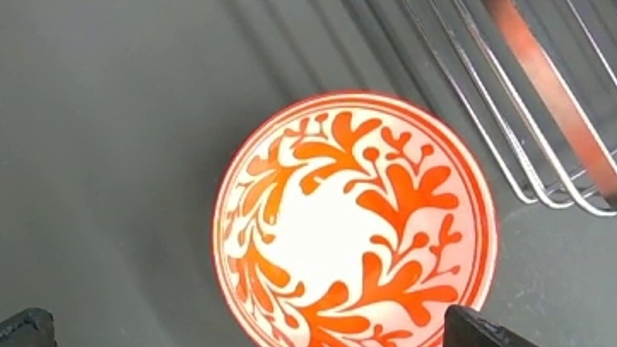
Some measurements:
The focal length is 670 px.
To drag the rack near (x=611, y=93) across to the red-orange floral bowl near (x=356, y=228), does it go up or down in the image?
down
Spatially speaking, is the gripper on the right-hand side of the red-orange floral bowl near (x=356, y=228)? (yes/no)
No
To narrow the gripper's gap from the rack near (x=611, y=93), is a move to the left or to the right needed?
right
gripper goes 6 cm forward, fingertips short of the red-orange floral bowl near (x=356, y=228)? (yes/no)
Yes
